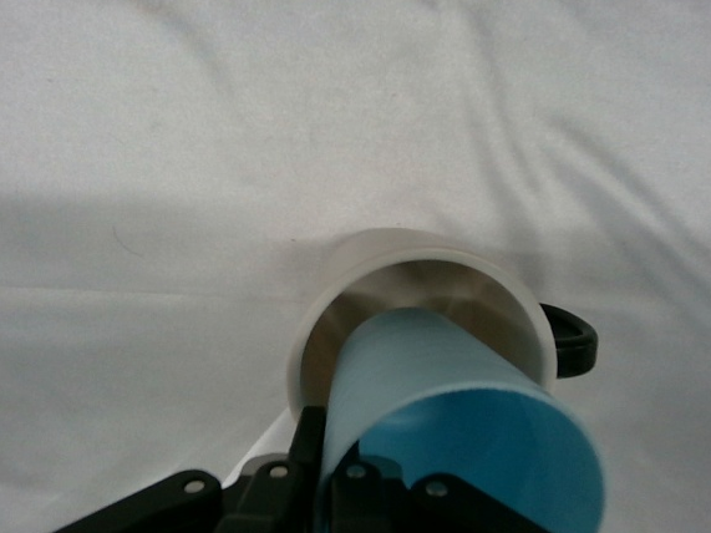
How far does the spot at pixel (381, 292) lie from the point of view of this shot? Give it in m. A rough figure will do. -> 0.24
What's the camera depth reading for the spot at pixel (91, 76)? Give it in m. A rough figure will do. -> 0.22
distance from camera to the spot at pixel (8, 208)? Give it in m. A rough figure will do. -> 0.23
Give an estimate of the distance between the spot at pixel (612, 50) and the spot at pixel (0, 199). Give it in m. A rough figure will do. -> 0.30
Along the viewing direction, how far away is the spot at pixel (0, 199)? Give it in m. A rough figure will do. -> 0.23
